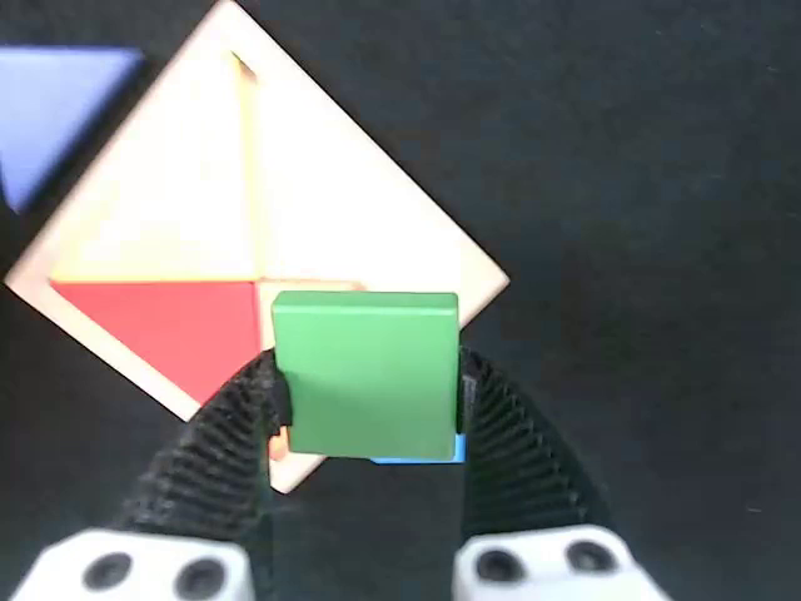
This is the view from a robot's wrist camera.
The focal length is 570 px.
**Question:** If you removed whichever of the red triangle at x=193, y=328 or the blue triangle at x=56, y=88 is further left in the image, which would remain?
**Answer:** the red triangle

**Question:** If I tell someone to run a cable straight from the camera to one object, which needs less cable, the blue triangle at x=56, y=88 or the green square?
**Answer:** the green square

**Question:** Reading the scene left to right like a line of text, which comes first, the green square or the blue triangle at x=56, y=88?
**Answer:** the blue triangle

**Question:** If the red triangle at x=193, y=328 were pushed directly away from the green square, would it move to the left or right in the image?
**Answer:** left

